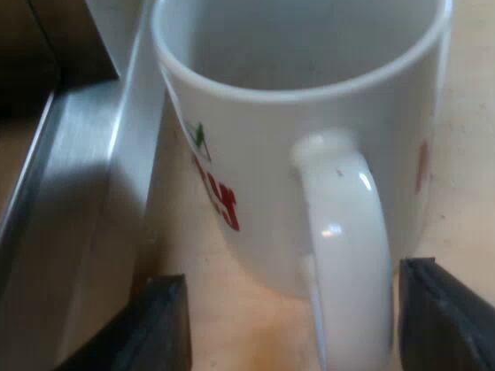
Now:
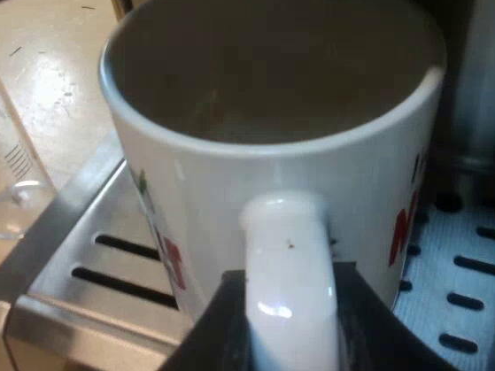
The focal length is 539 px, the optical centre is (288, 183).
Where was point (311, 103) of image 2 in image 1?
out of view
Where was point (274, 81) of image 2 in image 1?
out of view
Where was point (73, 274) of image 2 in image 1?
out of view
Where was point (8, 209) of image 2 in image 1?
out of view
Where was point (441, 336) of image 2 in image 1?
out of view
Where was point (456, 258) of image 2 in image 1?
out of view
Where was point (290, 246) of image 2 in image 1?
moved
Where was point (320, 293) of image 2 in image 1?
moved
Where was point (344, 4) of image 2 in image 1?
out of view
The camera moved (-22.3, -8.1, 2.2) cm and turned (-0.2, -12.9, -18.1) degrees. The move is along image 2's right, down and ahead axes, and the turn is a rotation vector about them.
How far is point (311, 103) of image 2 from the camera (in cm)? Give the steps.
Match in image 1: out of view, so can't triangulate
Depth ≈ 17.7 cm
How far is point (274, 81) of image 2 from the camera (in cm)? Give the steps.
Match in image 1: out of view, so can't triangulate
Depth ≈ 17.4 cm
